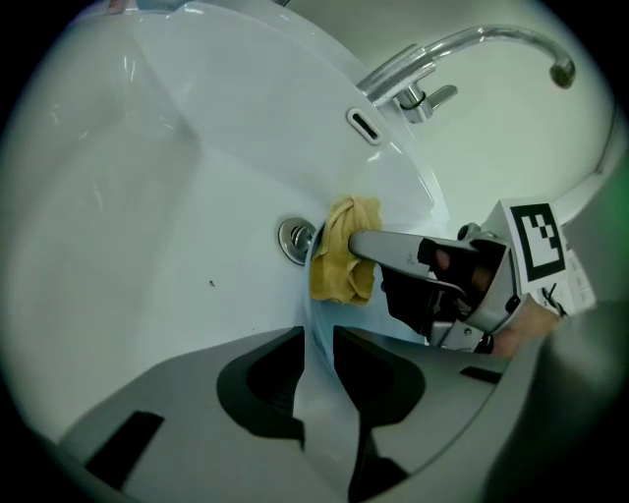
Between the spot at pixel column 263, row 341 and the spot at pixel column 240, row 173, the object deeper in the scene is the spot at pixel column 240, row 173.
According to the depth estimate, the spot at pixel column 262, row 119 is 109mm from the camera.
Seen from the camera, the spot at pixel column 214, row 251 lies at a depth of 103mm.
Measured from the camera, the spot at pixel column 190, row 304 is 80mm away.
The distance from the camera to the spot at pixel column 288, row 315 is 126mm.
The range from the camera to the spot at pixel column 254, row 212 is 138mm.
